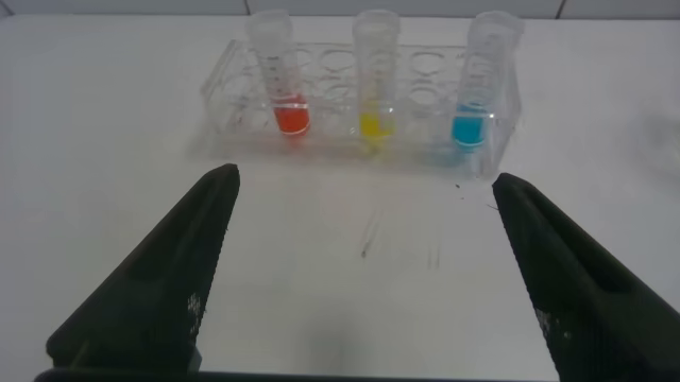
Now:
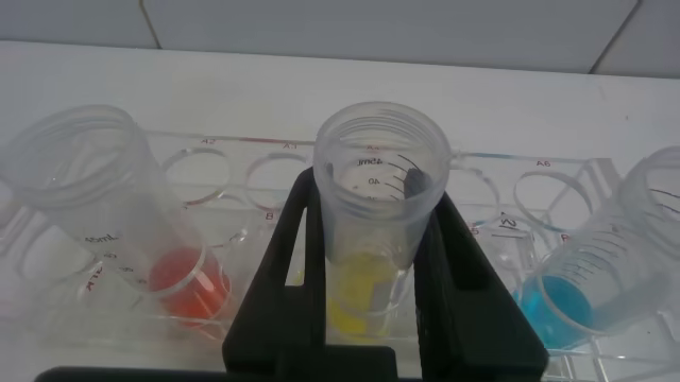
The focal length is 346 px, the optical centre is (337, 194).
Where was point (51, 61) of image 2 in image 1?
[179, 26]
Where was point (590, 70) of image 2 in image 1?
[556, 16]
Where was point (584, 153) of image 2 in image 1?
[535, 69]
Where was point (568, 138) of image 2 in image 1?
[526, 60]
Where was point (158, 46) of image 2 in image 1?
[247, 13]
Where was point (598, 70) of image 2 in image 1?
[560, 16]
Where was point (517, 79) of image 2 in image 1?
hidden
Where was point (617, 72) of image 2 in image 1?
[576, 17]
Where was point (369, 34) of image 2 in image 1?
out of view
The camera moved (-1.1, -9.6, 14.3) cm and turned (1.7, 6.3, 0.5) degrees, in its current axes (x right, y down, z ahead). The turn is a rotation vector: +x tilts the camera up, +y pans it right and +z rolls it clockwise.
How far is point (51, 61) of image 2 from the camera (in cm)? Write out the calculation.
Same point in image 1: (179, 26)
Lens distortion: small
With the camera's turn undone = (179, 26) rotated by (-1.7, -6.3, -0.5) degrees = (132, 31)
Disparity in x = 132 - 51 = 81 px
Pixels from centre = 132 - 337 = -205 px
Depth = (focal length × move right - pixels from centre × move ahead) / disparity = (346 × (-1.1) - (-205) × 14.3) / 81 = (-380.6 - (-2931.5)) / 81 = 2550.9 / 81 = 31.5 cm
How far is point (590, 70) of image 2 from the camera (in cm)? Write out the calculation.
Same point in image 1: (556, 16)
Lens distortion: small
With the camera's turn undone = (556, 16) rotated by (-1.7, -6.3, -0.5) degrees = (502, 37)
Disparity in x = 502 - 590 = -88 px
Pixels from centre = 502 - 337 = 165 px
Depth = (focal length × move right - pixels from centre × move ahead) / disparity = (346 × (-1.1) - 165 × 14.3) / (-88) = (-380.6 - 2359.5) / (-88) = -2740.1 / (-88) = 31.1 cm
